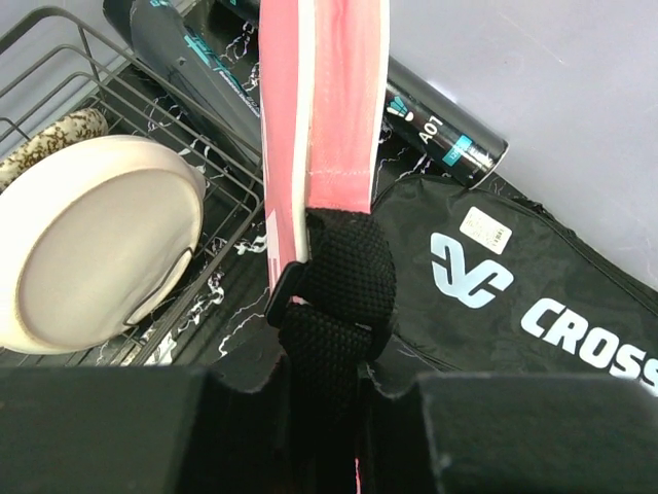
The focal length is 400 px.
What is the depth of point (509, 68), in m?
0.388
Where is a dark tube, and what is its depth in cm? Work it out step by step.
Pixel: (443, 138)
Edge pixels: (416, 148), (451, 101)
Size in pixels = √((451 − 416)² + (148 − 101)²) = 59 px
Actual size ≈ 6.3 cm
Distance from the camera = focal length × actual size ÷ size in pixels = 400 × 6.3 ÷ 59 = 42.7 cm
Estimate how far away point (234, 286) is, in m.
0.422
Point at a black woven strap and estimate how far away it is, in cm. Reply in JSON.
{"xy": [335, 300], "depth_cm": 9.0}
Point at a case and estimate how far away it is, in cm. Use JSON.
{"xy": [324, 92], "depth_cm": 9.8}
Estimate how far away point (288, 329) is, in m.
0.091
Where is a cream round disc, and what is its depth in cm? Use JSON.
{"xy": [98, 247], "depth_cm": 28.3}
